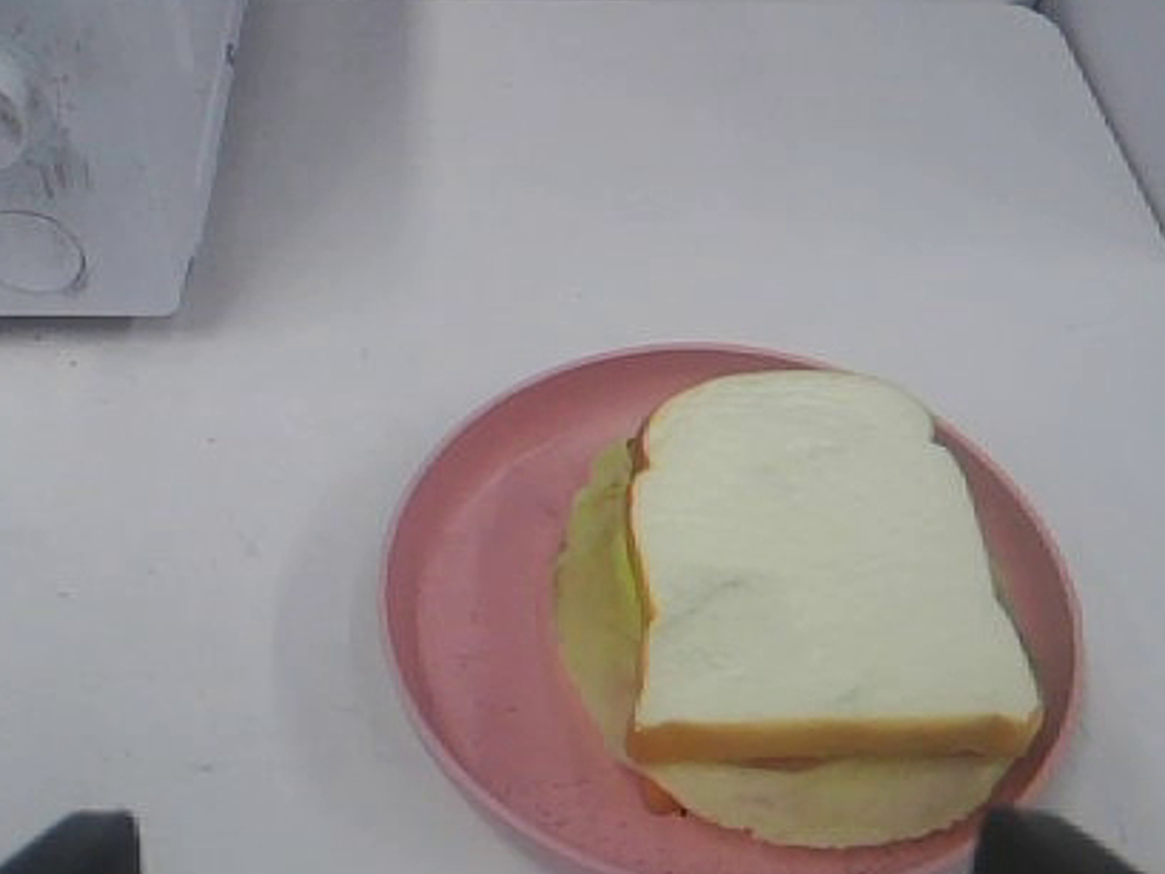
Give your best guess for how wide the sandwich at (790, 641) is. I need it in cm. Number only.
12.6

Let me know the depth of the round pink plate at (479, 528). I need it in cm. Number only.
47.4

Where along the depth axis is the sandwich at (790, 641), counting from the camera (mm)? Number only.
395

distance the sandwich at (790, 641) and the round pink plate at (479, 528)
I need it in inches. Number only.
4.9

